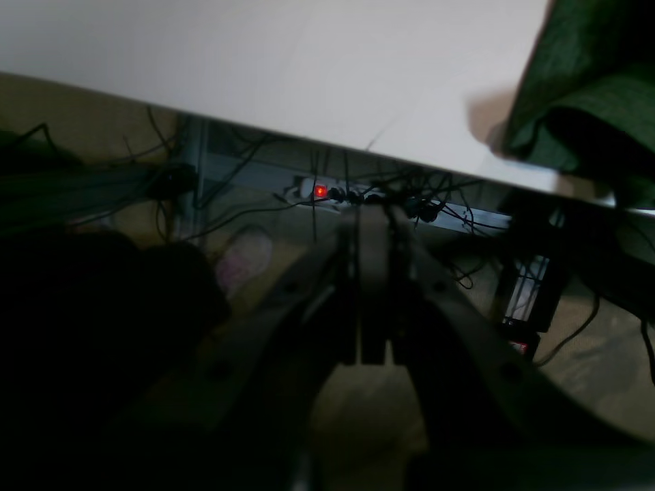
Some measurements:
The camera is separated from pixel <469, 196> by 80.7 centimeters.
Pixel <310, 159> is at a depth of 83.7 centimeters.
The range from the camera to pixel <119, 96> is 15.1 centimeters.
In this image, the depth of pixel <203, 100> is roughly 14.7 centimeters.
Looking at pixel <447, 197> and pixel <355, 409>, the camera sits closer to pixel <447, 197>.
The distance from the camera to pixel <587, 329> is 91.7 centimeters.
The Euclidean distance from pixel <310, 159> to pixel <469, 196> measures 36.6 centimeters.
